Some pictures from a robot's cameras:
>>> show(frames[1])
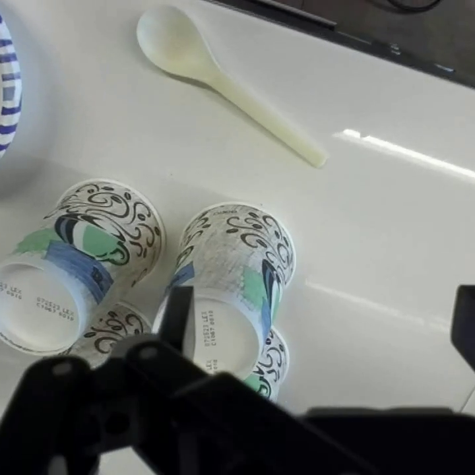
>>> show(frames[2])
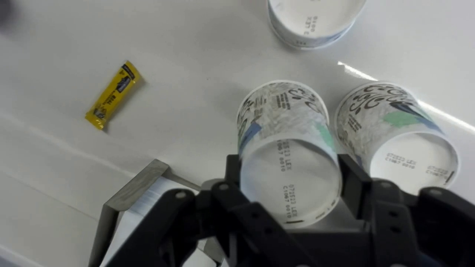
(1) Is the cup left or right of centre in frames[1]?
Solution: left
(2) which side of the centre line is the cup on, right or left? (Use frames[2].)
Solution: right
